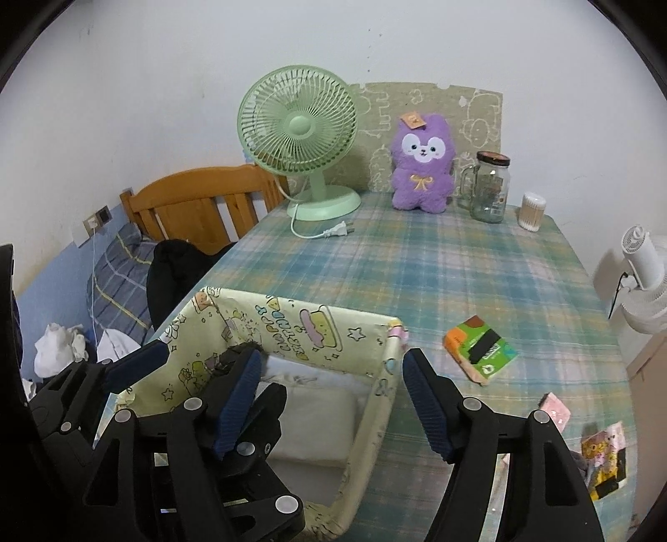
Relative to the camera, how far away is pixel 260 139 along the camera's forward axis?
38.4 cm

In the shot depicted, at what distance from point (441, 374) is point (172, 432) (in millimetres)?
247

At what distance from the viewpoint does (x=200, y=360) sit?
230 mm

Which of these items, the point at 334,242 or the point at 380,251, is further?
the point at 334,242

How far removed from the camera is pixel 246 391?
91 mm

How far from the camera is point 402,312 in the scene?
31.0 cm

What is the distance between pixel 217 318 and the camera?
9.79 inches

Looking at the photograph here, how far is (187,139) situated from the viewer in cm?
65.0

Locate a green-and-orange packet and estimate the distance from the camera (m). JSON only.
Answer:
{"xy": [479, 352], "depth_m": 0.222}

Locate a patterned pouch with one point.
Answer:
[604, 454]

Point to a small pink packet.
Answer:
[555, 410]

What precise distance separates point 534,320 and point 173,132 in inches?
41.97

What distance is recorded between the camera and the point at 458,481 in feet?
0.142

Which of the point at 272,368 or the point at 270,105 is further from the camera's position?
the point at 270,105

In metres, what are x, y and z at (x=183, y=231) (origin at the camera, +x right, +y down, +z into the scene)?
(-0.611, -0.229, 0.920)

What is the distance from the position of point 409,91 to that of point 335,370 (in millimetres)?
565

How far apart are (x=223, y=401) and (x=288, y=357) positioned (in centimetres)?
17.8

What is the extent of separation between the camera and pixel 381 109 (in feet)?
1.554

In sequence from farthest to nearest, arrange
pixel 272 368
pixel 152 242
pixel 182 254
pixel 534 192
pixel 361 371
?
1. pixel 152 242
2. pixel 182 254
3. pixel 534 192
4. pixel 272 368
5. pixel 361 371

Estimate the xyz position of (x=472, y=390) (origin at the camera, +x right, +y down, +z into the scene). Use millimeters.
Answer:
(143, 104, 216)
